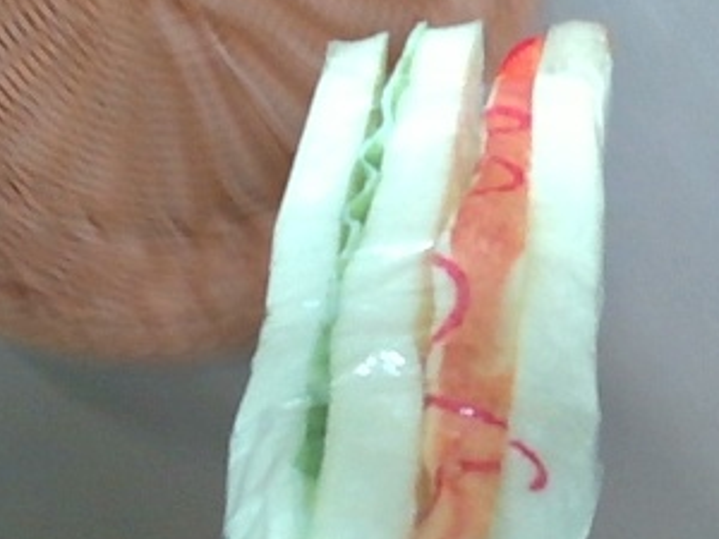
Q1. Tell me the distance between the point at column 713, row 116 and the point at column 499, row 37.
A. 10 cm
B. 7 cm
C. 5 cm
D. 14 cm
A1. A.

Q2. Depth reading at the point at column 499, row 37?
A. 15 cm
B. 29 cm
A2. B.

Q3. Tell me how much more distant the point at column 168, row 101 is than the point at column 394, row 247.
A. 38 cm
B. 24 cm
C. 15 cm
A3. B.

Q4. Check which of the point at column 322, row 221 and the point at column 713, row 116 is farther from the camera.
A. the point at column 713, row 116
B. the point at column 322, row 221
A4. A.

